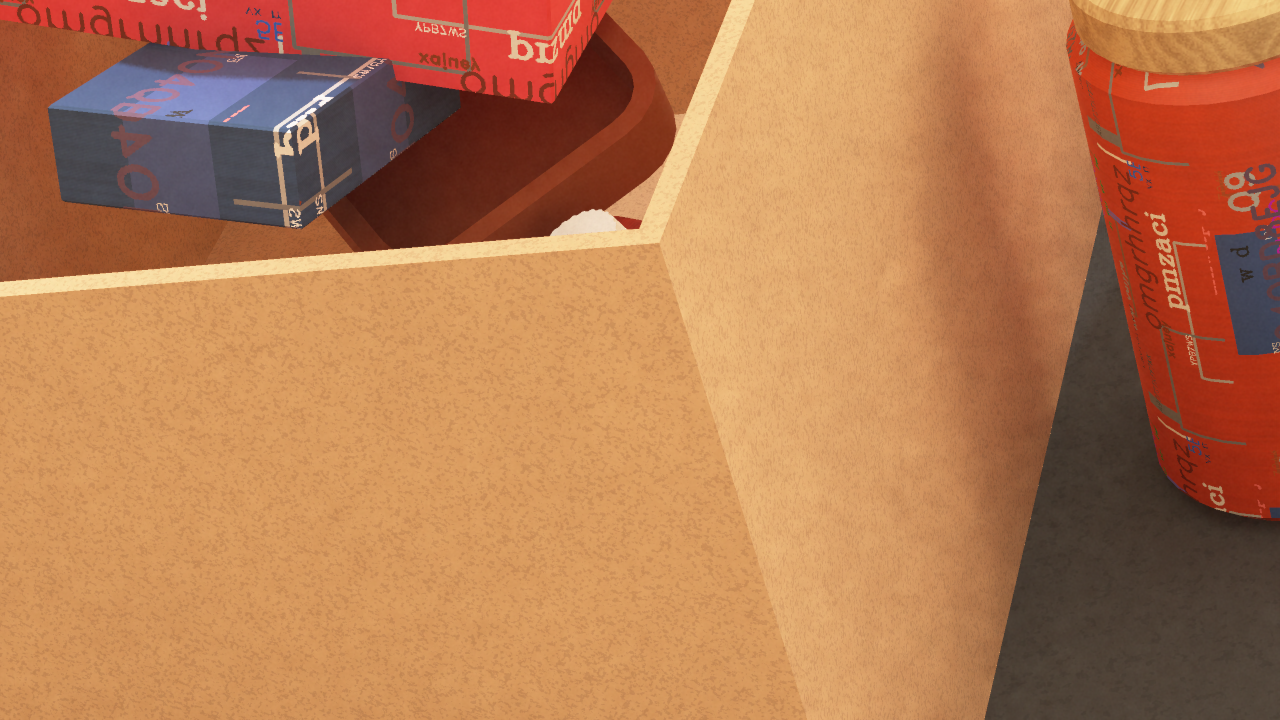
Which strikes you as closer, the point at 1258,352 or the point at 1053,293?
the point at 1258,352

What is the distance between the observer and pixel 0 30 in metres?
1.013

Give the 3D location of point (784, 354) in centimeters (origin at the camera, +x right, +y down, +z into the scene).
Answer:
(3.0, -0.1, 72.2)

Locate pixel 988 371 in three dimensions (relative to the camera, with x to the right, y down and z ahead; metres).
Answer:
(0.088, 0.003, 0.883)

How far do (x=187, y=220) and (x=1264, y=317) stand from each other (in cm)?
40.4

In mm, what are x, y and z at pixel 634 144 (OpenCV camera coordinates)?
(-2, -59, 957)

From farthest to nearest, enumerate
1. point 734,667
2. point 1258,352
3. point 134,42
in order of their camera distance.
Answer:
point 134,42, point 1258,352, point 734,667

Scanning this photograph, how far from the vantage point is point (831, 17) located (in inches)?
30.36

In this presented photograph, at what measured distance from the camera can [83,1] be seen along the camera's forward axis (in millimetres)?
949

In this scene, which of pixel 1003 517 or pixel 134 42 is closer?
pixel 1003 517

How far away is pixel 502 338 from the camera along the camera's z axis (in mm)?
677

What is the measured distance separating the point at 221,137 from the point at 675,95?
255 millimetres

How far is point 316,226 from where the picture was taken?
44.34 inches

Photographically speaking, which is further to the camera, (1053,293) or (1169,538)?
(1053,293)

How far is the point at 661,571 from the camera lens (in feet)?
2.313

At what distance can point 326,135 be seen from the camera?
35.53 inches

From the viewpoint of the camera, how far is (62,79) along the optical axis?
3.431ft

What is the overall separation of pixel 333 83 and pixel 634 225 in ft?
0.335

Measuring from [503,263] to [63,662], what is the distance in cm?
16.4

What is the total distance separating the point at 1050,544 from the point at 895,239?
0.131 m

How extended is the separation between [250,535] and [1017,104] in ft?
0.963

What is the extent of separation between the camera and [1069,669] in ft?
2.831

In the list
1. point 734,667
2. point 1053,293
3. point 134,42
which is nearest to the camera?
point 734,667
